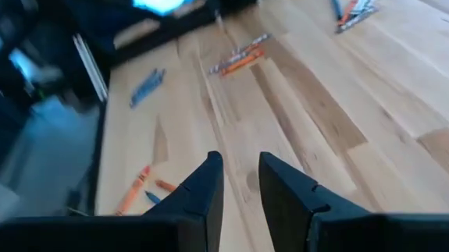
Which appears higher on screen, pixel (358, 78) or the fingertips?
pixel (358, 78)

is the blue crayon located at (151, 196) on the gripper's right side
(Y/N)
N

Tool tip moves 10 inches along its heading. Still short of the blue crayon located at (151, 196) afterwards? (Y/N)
N

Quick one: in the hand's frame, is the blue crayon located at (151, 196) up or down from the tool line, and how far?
down: 7.2 inches

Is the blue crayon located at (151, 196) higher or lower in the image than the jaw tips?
lower

